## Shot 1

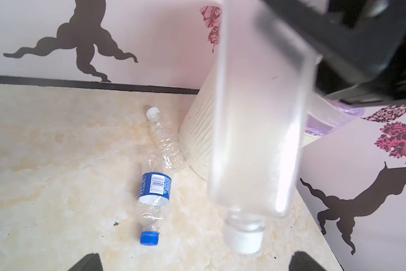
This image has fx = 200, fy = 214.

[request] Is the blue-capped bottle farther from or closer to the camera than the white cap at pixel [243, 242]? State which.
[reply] Farther
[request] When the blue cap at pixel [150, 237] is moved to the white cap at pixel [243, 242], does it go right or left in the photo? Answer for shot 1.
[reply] Right
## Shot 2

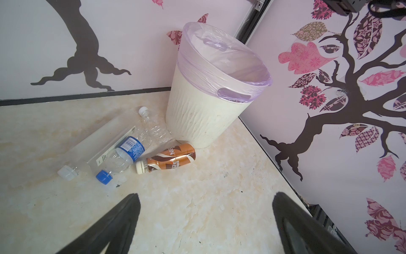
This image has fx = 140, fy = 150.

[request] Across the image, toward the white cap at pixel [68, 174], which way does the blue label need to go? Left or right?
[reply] Left
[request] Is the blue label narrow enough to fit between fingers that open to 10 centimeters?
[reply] Yes
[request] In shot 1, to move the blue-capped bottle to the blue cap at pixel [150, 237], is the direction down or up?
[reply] Down
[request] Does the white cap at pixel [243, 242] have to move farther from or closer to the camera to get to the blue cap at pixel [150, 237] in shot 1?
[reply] Farther
